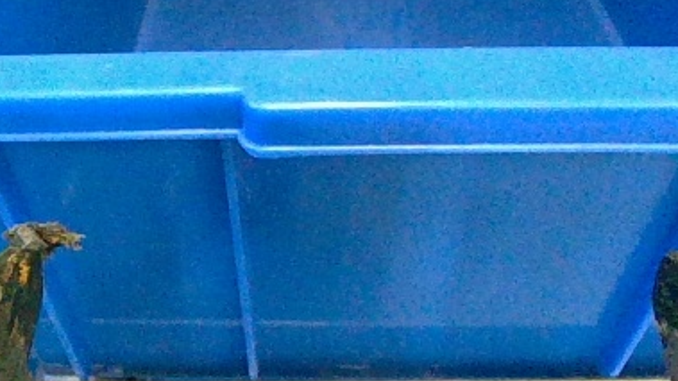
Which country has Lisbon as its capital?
Portugal
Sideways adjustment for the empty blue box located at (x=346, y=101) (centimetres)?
Right by 0.5 cm
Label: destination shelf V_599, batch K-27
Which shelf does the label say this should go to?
Shelf V_599
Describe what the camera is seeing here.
A blue plastic container fills nearly the whole view, with a thick rim running across it and ribs on its side. Dark, worn gripper tips show at the left and right edges, and the image is grainy.
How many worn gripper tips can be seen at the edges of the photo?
Two worn gripper tips can be seen.
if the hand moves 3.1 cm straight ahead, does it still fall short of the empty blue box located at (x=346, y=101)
Yes
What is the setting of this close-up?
Right up against a blue plastic container
